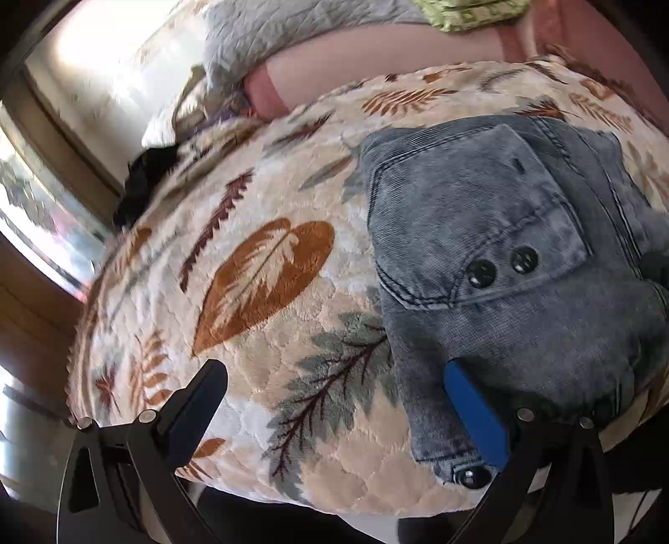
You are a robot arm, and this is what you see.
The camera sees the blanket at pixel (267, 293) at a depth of 0.194 meters.
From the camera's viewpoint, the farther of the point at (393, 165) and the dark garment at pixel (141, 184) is the dark garment at pixel (141, 184).
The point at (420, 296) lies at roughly 0.121 meters from the camera.
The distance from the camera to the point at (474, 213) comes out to 0.113 meters.
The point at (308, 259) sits 0.199 meters from the camera.
